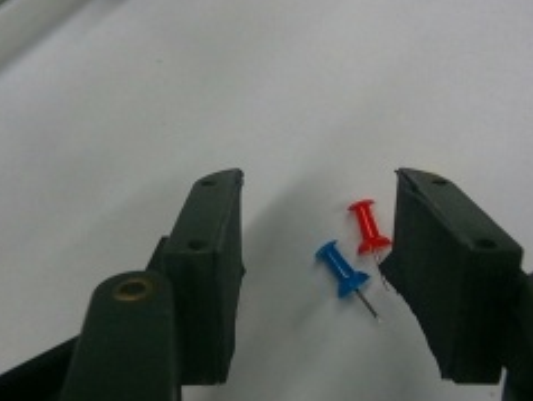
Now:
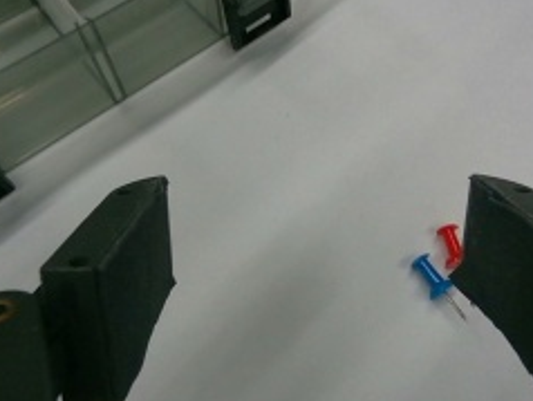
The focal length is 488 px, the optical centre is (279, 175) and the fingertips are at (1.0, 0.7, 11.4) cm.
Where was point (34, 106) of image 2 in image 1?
out of view
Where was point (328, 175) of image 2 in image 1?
[212, 140]
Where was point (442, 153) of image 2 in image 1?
[355, 102]
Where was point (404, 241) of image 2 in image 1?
[310, 221]
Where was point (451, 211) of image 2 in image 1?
[364, 181]
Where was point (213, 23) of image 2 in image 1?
out of view
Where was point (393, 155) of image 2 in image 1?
[295, 109]
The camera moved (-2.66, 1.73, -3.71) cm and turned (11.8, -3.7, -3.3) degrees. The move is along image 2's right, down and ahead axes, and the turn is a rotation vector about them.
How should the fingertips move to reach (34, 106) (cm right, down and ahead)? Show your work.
Same point in image 1: out of view, so can't triangulate
Depth by eye ≈ 15.0 cm
Right of the camera = (x - centre x) · depth / focal length = (34 - 279) · 15.0 / 488 = -7.5 cm
Down from the camera = (y - centre y) · depth / focal length = (106 - 175) · 15.0 / 488 = -2.1 cm
Offset = (right, down, depth) - fingertips = (-7.5, -2.1, 15.0) - (1.0, 0.7, 11.4) = (-8.5, -2.8, 3.6) cm
Between the fingers? no
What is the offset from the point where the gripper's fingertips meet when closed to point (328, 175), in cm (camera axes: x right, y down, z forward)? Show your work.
Same point in image 1: (212, 140)
Lens distortion: small
Corrected for the turn = (212, 140) rotated by (-11.8, 3.7, 3.3) degrees = (243, 238)
Shift in x = 243 - 328 = -85 px
Pixels from centre = 243 - 279 = -36 px
Depth = (focal length · move right - pixels from centre · move ahead) / shift = (488 · (-2.66) - (-36) · (-3.71)) / (-85) = (-1298.08 - 133.56) / (-85) = -1431.64 / (-85) = 16.8 cm
Right of the camera = (x - centre x) · depth / focal length = (328 - 279) · 16.8 / 488 = 1.7 cm
Down from the camera = (y - centre y) · depth / focal length = (175 - 175) · 16.8 / 488 = 0.0 cm
Offset = (right, down, depth) - fingertips = (1.7, 0.0, 16.8) - (1.0, 0.7, 11.4) = (0.7, -0.7, 5.4) cm
Between the fingers? no
